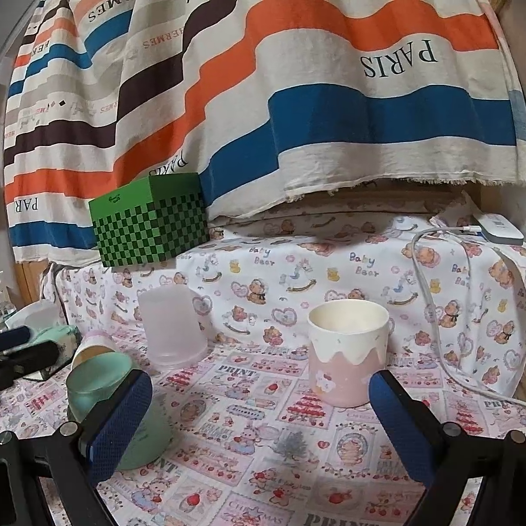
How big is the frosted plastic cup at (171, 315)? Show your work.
Physical span ≈ 12.5 cm
Opposite edges: (166, 284), (180, 368)
Apparent span = √((180 − 166)² + (368 − 284)²) = 85 px
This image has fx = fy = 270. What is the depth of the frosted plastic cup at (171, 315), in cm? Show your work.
Distance = focal length × physical span ÷ apparent span = 270 × 12.5 ÷ 85 = 39.7 cm
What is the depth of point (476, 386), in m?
0.238
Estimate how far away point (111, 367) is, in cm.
21.1
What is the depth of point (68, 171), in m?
0.442
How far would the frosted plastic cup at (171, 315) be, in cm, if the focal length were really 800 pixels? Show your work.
Distance = focal length × physical span ÷ apparent span = 800 × 12.5 ÷ 85 = 117.6 cm
